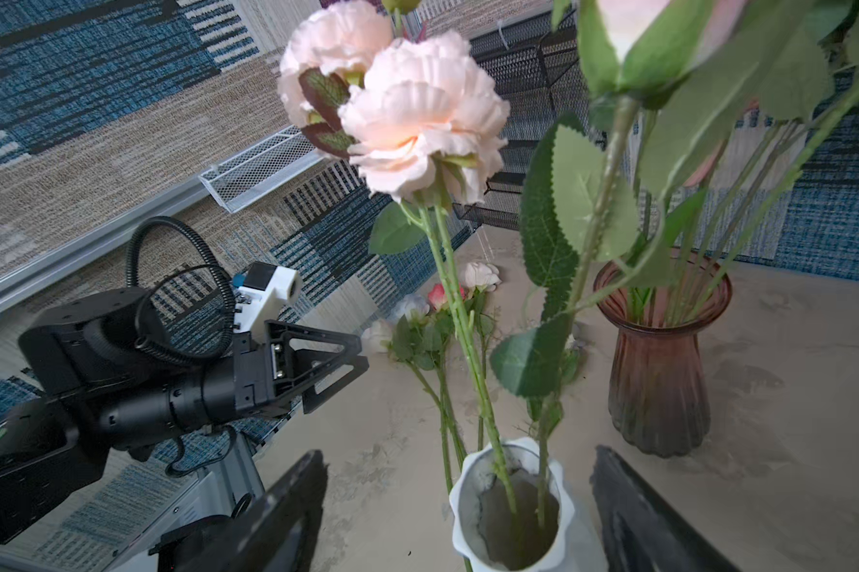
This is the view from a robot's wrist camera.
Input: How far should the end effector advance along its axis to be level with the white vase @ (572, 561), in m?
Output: About 0.030 metres.
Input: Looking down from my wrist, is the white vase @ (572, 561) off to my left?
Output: Nope.
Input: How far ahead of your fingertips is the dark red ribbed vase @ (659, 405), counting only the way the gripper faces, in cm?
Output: 17.2 centimetres.
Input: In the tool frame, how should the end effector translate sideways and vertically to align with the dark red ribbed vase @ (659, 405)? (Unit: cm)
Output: The gripper should go 19.8 centimetres right and 15.4 centimetres down.
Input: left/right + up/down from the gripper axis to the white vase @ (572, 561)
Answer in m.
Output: Aligning the claw with the white vase @ (572, 561) in the end effector's frame takes 0.061 metres right and 0.111 metres down.
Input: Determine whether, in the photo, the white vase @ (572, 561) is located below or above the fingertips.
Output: In the photo, the white vase @ (572, 561) is below the fingertips.
